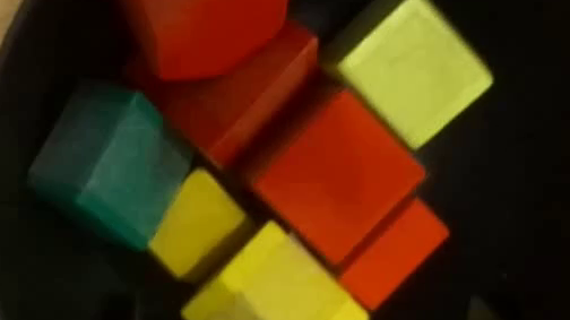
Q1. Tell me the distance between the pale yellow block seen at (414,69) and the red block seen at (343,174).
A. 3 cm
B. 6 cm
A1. A

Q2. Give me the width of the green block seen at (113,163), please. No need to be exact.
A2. 4 cm

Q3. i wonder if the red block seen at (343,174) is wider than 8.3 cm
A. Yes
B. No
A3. B

